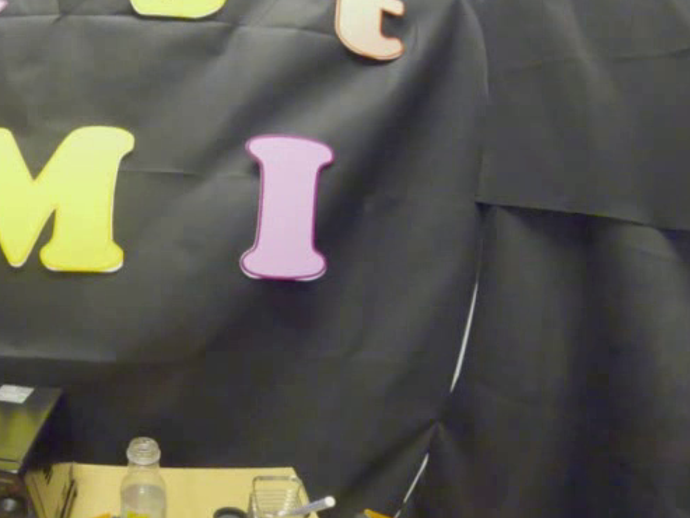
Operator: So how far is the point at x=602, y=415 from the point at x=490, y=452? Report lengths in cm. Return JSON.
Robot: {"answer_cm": 27.3}
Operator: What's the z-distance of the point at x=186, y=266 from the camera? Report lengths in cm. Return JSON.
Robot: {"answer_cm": 73.6}
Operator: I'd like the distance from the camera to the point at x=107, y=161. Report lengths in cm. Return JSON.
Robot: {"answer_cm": 68.6}
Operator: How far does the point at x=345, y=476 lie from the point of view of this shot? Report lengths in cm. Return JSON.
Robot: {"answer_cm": 86.2}
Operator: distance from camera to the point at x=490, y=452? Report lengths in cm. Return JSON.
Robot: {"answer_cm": 78.5}
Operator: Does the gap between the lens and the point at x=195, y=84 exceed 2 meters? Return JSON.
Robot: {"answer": false}
